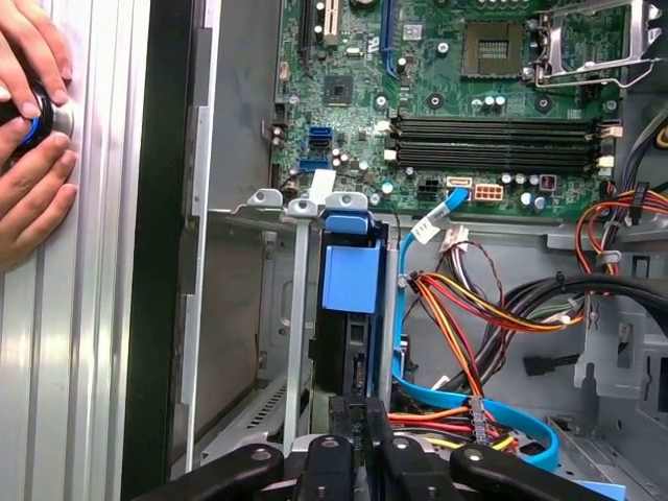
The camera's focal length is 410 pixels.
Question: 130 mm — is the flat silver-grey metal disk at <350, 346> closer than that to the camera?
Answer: no

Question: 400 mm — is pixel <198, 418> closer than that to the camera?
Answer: yes

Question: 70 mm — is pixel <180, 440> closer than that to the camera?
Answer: no

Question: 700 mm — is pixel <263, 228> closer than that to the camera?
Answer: yes

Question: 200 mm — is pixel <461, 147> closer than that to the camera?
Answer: no

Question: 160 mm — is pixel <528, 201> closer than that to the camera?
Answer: no

